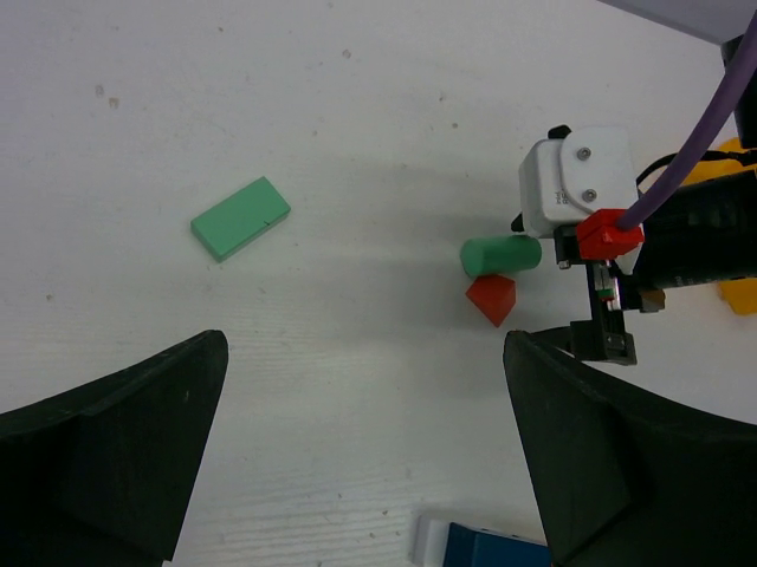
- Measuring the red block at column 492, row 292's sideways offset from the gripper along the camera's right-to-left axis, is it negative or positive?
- Negative
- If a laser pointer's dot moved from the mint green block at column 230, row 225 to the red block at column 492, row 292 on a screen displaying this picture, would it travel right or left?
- Right
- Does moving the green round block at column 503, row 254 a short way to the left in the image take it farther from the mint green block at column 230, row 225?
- No
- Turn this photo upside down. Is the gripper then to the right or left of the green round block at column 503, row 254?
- Right
